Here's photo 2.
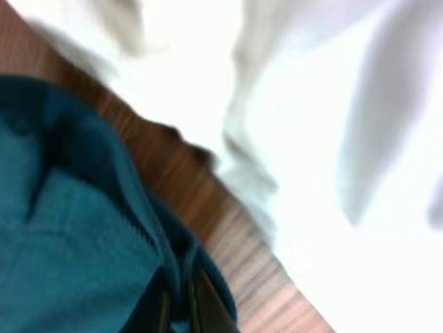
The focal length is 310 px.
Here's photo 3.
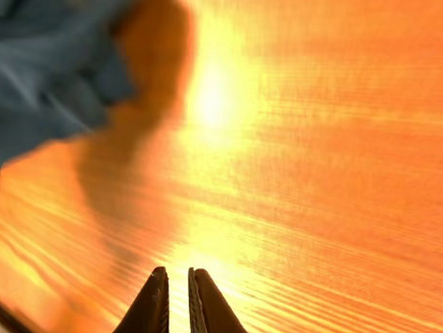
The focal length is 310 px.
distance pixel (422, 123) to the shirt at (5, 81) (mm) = 294
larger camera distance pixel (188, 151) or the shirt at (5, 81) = pixel (188, 151)
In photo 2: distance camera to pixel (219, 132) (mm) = 94
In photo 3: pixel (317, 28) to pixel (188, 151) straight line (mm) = 144
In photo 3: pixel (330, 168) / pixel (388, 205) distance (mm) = 43
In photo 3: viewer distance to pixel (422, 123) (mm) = 209
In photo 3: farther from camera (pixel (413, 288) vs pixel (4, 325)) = pixel (4, 325)
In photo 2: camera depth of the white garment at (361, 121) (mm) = 84
